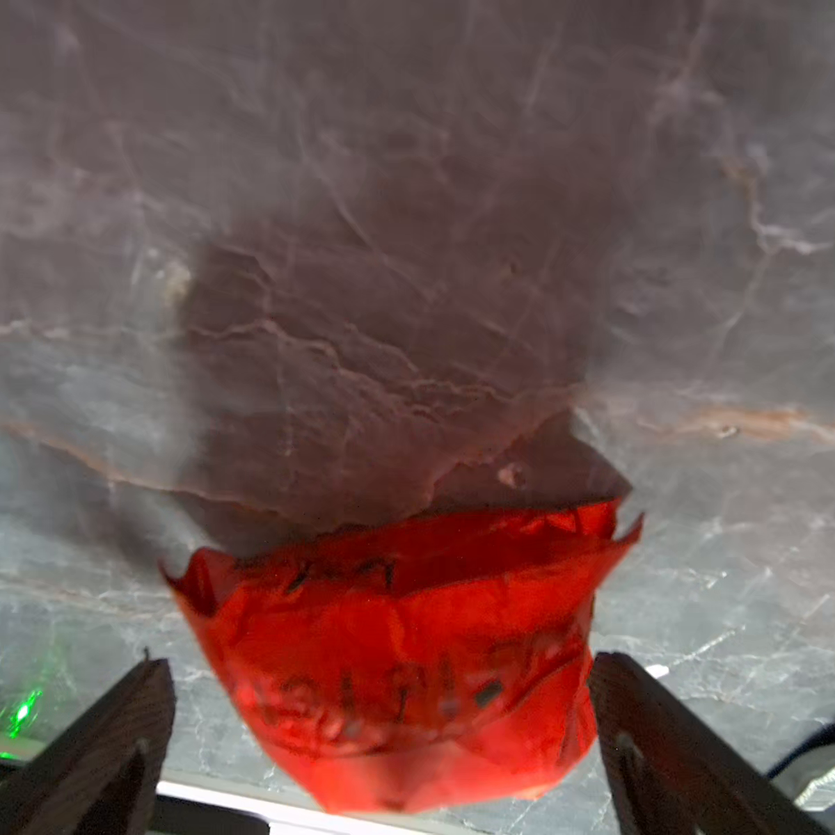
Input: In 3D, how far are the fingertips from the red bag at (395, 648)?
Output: 33 millimetres.
